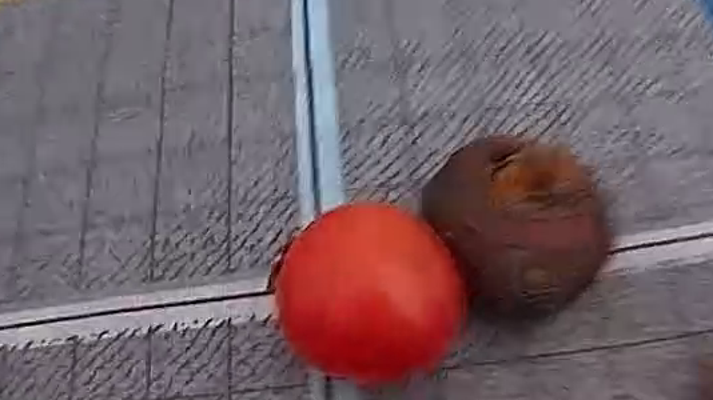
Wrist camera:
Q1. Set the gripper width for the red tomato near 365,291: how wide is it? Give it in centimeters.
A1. 3.0 cm

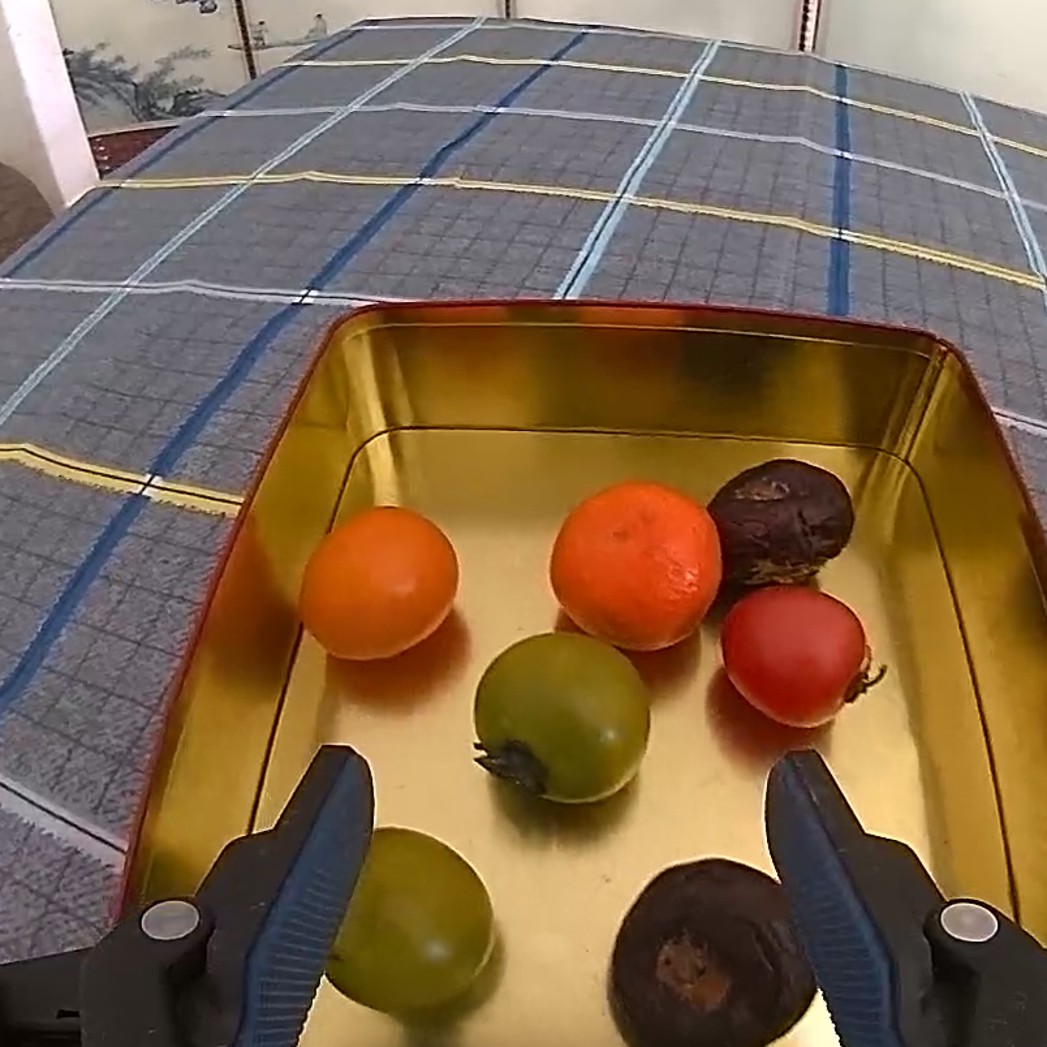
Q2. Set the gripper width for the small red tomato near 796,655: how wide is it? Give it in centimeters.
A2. 3.1 cm

